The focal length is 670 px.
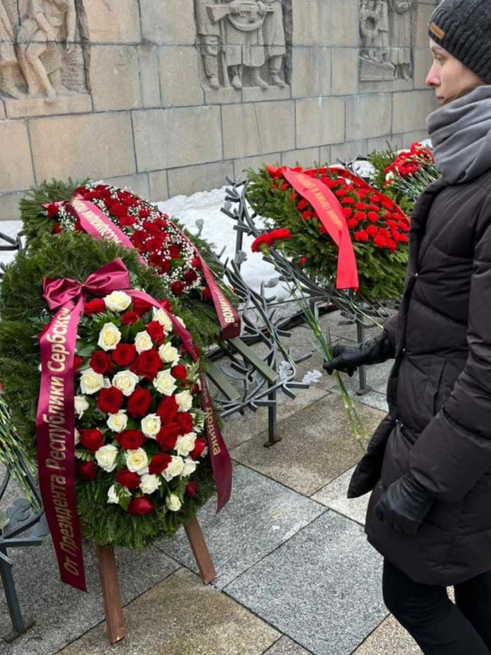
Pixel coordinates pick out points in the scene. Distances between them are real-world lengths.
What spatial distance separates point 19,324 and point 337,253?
6.60 feet

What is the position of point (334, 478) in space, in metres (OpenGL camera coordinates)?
(0.41, -0.68, -3.06)

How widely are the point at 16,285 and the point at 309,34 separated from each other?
7550mm

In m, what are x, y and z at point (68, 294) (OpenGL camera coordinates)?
(-0.56, 0.10, -2.14)

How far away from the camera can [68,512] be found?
2091mm

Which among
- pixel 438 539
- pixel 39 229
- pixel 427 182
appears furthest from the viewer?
pixel 427 182

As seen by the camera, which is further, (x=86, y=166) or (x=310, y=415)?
(x=86, y=166)

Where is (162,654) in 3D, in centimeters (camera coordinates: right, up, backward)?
(-26, -103, -218)

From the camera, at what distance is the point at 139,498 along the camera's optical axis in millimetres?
2095

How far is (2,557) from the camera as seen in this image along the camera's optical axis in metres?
2.13

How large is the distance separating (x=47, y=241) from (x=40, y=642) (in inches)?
55.4

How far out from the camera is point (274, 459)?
326 centimetres

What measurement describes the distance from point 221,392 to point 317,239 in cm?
109

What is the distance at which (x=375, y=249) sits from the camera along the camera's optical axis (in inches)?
149

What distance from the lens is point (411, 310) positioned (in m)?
1.49

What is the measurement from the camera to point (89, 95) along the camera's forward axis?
686 centimetres

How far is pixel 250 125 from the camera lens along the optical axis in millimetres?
8344

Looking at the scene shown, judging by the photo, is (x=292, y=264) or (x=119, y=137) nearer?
(x=292, y=264)

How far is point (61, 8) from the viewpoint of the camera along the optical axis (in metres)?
6.38

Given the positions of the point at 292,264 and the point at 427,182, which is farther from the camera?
the point at 427,182

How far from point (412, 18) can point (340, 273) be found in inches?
329

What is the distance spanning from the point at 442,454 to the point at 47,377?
3.97 ft

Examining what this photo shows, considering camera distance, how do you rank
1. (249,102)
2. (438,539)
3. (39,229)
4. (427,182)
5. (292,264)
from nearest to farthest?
(438,539) < (39,229) < (292,264) < (427,182) < (249,102)
